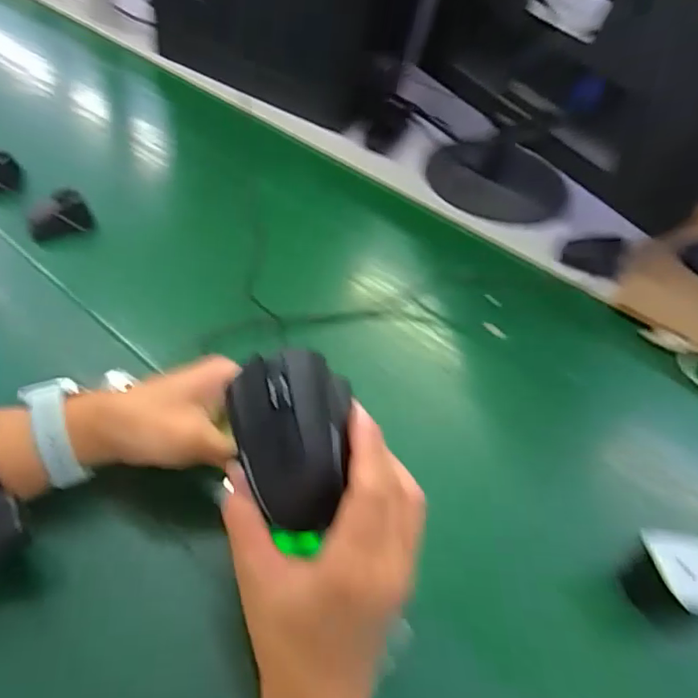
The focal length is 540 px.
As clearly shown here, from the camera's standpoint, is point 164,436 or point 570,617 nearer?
point 164,436

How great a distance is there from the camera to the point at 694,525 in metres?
0.487

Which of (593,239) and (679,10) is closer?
(679,10)

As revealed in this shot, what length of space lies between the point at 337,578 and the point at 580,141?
53.3cm

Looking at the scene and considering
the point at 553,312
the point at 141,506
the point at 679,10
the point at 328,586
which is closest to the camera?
the point at 328,586

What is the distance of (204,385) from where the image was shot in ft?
1.175

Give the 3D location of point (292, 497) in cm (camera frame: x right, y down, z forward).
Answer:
(-3.4, 8.3, 30.9)

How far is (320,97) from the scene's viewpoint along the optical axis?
0.795 m

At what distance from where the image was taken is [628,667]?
504 millimetres

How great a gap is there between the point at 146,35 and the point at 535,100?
27.73 inches

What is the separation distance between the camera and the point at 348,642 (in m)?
0.282

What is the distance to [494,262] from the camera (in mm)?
616

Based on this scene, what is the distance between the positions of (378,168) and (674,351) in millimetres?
400

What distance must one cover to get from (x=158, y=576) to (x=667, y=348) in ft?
1.691

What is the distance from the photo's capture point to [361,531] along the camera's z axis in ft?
0.922

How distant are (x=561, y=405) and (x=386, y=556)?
1.030 ft

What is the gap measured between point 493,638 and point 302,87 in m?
0.742

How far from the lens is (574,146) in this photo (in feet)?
2.004

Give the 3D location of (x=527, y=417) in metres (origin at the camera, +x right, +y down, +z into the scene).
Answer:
(0.163, 0.062, 0.535)

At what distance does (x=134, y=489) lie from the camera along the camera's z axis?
0.395 m

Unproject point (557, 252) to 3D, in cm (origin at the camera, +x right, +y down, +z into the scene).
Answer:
(23.4, -11.3, 64.7)

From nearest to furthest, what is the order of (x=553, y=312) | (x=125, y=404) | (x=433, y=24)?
(x=125, y=404) → (x=553, y=312) → (x=433, y=24)

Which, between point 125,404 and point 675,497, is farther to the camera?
point 675,497
